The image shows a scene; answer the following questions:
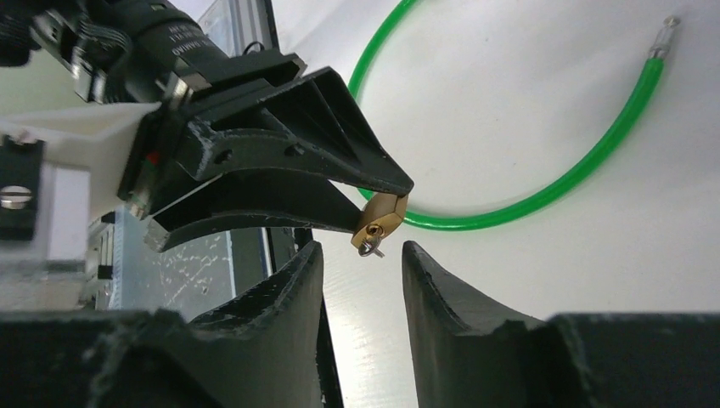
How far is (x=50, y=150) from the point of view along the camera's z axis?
10.4cm

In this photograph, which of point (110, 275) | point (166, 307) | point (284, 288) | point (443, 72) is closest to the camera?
point (284, 288)

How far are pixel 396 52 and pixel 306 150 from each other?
29.3 cm

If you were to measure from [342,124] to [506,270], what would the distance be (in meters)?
0.18

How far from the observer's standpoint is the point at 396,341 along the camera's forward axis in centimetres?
33.6

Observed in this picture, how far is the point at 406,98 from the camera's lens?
15.18 inches

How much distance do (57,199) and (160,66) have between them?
7.5cm

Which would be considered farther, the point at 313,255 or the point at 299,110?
the point at 299,110

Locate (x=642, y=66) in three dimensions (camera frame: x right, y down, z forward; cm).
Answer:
(20.3, -10.0, 26.3)

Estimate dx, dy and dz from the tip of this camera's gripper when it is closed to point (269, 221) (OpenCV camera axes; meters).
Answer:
(-0.049, -0.009, 0.046)

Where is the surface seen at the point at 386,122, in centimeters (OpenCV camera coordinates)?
(2.5, -8.8, 39.5)

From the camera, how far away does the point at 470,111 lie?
0.34 meters

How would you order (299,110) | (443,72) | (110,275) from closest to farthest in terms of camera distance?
(299,110), (443,72), (110,275)

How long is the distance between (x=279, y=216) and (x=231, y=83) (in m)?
0.07

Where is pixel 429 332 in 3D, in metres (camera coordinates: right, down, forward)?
(0.015, 0.030, 0.084)

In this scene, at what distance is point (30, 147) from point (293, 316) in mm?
87

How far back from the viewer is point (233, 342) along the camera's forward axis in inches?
1.95

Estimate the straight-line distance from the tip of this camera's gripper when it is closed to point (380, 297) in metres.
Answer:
0.22

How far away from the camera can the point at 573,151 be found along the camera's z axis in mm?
279

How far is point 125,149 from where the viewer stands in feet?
0.42

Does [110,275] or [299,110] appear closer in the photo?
[299,110]

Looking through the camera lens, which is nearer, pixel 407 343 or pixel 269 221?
pixel 269 221

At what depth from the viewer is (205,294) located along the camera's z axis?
0.52 metres

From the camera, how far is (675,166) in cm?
24.1

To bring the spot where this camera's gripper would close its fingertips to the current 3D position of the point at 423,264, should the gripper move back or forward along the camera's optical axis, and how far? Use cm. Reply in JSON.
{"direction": "back", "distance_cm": 3.6}

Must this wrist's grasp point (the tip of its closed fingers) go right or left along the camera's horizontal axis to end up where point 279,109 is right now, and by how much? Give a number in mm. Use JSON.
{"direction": "left", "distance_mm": 37}
